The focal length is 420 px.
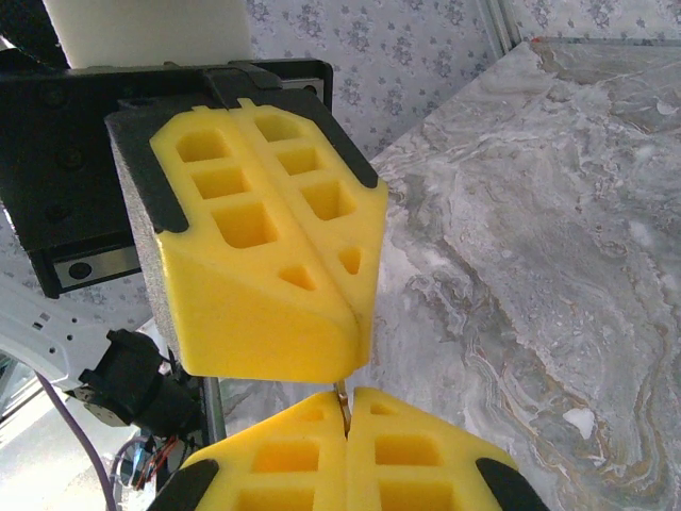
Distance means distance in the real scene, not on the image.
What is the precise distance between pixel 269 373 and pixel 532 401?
0.298 m

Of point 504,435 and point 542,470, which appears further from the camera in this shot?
point 504,435

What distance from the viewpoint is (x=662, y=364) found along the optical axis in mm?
286

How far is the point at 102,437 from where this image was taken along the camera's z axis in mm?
593

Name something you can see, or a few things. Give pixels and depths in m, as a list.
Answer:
- key (341, 397): 0.086 m

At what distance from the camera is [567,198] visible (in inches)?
16.79

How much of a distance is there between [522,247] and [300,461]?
1.298ft

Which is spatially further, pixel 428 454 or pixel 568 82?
pixel 568 82

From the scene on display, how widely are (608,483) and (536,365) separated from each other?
0.092 metres

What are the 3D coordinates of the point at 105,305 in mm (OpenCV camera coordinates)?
(-415, 88, 723)

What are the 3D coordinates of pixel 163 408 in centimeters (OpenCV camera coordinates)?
(-20.3, 17.3, 46.7)

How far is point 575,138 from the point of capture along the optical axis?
47.9cm

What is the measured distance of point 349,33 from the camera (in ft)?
2.172

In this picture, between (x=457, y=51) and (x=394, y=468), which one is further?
(x=457, y=51)

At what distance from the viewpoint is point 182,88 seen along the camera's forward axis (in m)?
0.124

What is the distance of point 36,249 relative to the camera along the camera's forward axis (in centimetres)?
12.1

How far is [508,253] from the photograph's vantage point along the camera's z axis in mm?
422

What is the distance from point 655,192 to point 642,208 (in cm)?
2.1
